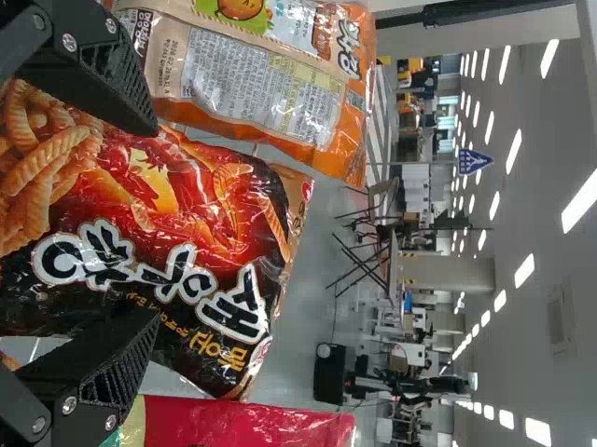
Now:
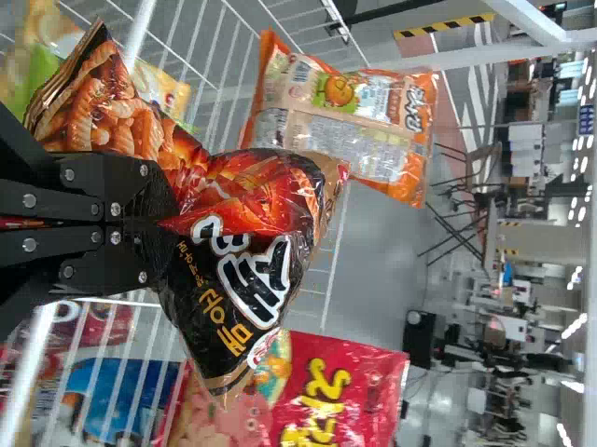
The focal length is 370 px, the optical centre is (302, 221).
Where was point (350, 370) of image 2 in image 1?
out of view
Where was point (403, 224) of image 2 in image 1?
[311, 255]
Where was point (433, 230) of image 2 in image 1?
[339, 263]
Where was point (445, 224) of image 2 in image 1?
[351, 255]
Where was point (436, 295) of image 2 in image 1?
[344, 327]
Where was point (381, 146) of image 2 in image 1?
[304, 88]
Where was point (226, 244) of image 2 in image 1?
moved
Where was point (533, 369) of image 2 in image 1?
[436, 392]
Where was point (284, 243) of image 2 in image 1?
moved
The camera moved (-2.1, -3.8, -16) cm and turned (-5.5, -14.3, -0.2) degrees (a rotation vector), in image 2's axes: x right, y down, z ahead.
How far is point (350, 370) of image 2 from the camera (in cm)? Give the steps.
Same point in image 1: out of view, so can't triangulate
Depth ≈ 37.5 cm
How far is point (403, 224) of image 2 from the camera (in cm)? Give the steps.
Same point in image 1: (311, 255)
Lens distortion: small
Without the rotation = (311, 255) rotated by (5.5, 14.3, 0.2) degrees = (406, 220)
Disparity in y = 220 − 224 = -4 px, too small to triangulate
Depth ≈ 382.4 cm
